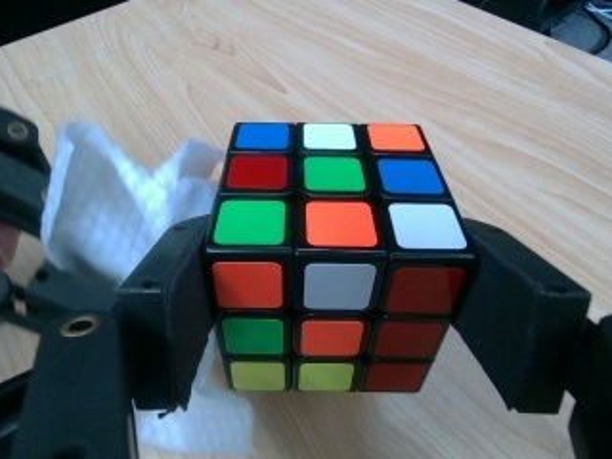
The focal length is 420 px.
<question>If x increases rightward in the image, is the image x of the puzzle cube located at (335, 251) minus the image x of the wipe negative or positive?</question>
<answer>positive</answer>
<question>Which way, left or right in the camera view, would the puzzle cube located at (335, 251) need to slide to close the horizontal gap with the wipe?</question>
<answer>left</answer>
